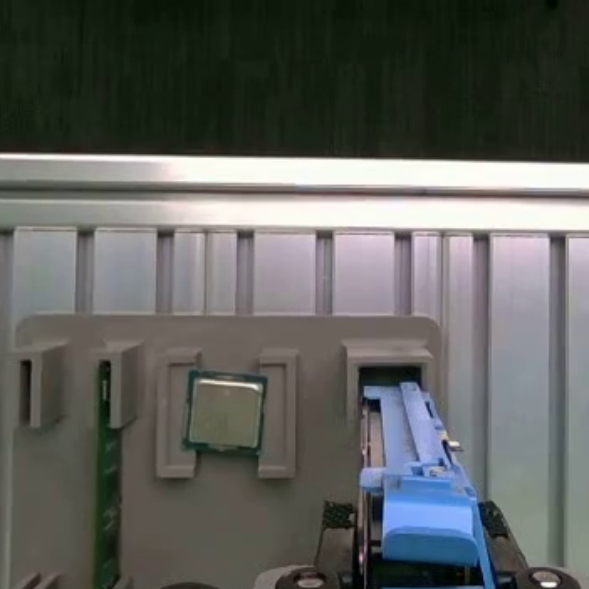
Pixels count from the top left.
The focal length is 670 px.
The square CPU chip has a width of 4cm.
Seen from the camera, the square CPU chip lies at a depth of 31cm.
Between the disk and the green memory stick, the one closer to the camera is the disk.
